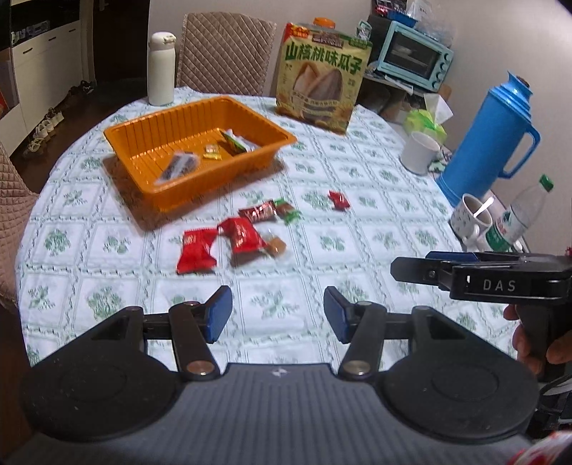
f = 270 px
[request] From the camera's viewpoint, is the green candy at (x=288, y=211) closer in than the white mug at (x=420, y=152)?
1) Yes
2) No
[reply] 1
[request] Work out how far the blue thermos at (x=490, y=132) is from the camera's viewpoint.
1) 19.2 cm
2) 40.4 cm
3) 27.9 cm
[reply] 2
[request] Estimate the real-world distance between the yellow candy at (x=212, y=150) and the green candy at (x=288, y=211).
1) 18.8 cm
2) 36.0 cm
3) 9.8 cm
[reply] 1
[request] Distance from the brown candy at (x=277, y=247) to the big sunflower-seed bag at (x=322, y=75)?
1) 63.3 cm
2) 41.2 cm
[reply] 2
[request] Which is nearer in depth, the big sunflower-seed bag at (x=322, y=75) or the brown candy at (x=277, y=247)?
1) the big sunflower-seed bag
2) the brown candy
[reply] 2
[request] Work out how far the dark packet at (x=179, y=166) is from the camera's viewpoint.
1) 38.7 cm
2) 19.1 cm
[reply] 1
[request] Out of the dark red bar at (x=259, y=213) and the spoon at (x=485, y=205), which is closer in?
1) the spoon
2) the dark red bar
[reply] 2
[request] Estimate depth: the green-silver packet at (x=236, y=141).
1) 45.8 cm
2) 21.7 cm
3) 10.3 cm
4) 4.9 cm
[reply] 1
